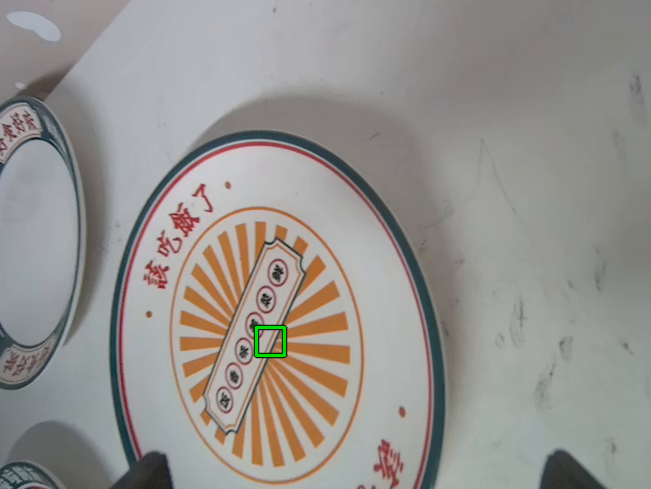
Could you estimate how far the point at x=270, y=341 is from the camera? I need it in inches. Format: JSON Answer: {"estimate_in": 7.5}
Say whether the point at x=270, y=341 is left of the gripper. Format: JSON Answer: {"estimate": true}
